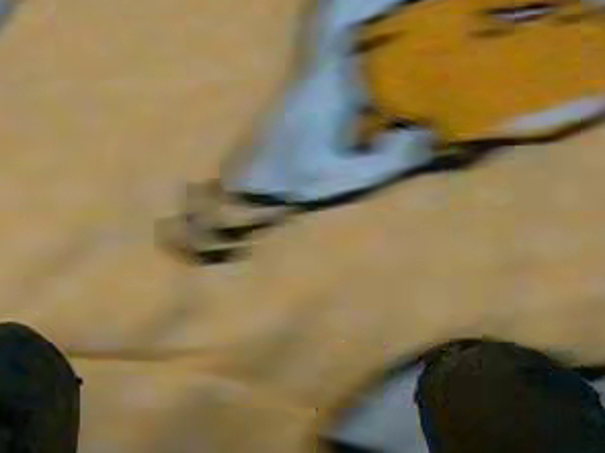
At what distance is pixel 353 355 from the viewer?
0.280m

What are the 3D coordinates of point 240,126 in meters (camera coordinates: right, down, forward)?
(-0.025, -0.039, 0.334)

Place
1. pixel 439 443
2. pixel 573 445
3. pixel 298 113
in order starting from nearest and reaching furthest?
pixel 573 445, pixel 439 443, pixel 298 113

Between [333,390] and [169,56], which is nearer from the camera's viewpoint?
[333,390]

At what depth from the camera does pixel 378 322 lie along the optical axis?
28.4 centimetres

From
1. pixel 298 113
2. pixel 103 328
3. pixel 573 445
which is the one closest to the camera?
pixel 573 445

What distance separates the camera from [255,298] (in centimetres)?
28.5

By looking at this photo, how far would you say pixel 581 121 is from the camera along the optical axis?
348 mm

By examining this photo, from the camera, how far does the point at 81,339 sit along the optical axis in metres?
0.271

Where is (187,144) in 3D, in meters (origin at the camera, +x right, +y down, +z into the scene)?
(-0.045, -0.031, 0.325)

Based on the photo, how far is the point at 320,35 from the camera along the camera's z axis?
0.381 m

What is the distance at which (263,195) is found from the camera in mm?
309

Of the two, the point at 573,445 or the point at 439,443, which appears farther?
the point at 439,443

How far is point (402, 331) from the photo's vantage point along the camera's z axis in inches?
11.14

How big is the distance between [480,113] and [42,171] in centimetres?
17.3

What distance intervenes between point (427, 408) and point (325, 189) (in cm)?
21.0

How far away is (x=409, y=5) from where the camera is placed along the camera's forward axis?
1.324 feet

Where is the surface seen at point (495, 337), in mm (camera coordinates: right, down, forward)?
(62, 37, 282)

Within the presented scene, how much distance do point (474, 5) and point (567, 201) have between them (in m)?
0.131

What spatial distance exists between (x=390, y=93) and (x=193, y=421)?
0.159 metres

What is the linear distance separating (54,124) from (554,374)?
274 mm

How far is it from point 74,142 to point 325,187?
9.9cm

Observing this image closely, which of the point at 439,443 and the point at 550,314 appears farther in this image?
the point at 550,314
